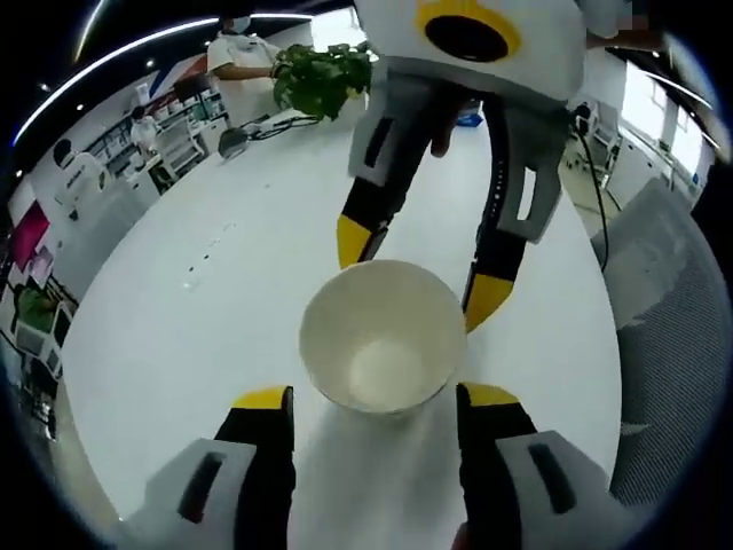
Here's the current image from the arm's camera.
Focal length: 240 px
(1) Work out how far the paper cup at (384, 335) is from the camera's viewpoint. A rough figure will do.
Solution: That's 14 cm.
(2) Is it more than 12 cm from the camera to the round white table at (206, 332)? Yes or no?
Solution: Yes
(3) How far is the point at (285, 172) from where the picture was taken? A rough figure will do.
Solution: Somewhere near 47 cm.
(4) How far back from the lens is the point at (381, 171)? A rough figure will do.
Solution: Close to 11 cm.
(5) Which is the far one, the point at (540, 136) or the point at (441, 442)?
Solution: The point at (441, 442) is the farther one.
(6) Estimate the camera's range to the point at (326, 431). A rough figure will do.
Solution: Its depth is about 17 cm.
